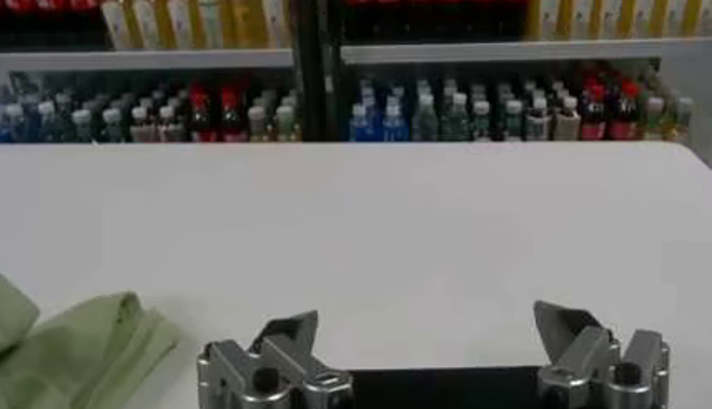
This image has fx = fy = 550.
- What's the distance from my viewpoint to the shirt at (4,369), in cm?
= 33.1
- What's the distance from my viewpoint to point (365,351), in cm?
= 34.3
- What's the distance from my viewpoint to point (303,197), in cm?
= 51.9
